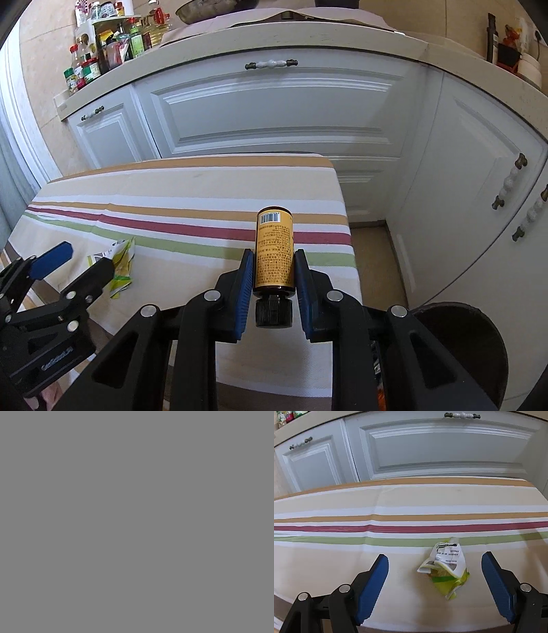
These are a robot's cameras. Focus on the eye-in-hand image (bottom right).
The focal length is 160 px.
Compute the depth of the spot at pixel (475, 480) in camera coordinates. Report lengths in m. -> It's about 0.261 m away.
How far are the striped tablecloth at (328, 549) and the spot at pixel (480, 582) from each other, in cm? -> Looks like 18.2 cm.
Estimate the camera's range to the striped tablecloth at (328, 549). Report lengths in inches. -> It's 7.3 in away.
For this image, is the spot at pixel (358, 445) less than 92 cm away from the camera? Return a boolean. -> True
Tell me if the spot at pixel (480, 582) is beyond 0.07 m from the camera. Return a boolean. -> True
